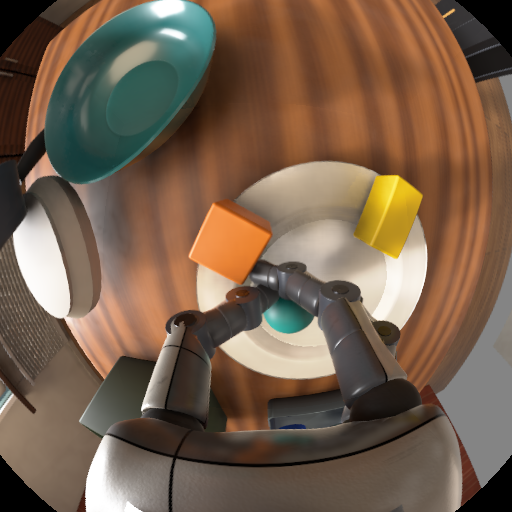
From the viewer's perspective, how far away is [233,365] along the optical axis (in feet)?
0.68

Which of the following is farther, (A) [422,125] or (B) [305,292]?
(A) [422,125]

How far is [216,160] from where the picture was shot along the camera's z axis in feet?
0.44

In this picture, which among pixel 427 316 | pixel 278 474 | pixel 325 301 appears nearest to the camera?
pixel 278 474

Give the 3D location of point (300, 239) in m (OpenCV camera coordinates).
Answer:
(0.035, -0.013, 0.149)

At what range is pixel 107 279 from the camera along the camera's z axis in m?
0.17

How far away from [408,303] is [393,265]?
0.05 m

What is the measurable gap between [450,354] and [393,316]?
272.3 cm

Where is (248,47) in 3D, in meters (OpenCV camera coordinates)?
(-0.006, -0.176, 0.097)

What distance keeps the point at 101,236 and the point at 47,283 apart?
76 millimetres

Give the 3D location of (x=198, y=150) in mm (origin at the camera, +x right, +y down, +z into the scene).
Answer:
(-45, -82, 132)

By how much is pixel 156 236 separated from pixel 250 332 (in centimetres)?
12.1

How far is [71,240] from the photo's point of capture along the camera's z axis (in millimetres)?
96

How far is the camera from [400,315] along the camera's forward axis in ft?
0.53

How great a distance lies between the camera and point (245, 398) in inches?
9.29

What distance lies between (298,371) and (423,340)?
207mm

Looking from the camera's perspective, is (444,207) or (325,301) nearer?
(325,301)

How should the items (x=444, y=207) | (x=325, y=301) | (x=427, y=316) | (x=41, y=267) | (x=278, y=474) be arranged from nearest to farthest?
(x=278, y=474) < (x=325, y=301) < (x=41, y=267) < (x=444, y=207) < (x=427, y=316)

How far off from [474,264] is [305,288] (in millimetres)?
307

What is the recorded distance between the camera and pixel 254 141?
0.13 metres

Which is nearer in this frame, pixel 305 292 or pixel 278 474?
pixel 278 474

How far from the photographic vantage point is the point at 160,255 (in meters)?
0.16

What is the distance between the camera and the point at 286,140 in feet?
0.42
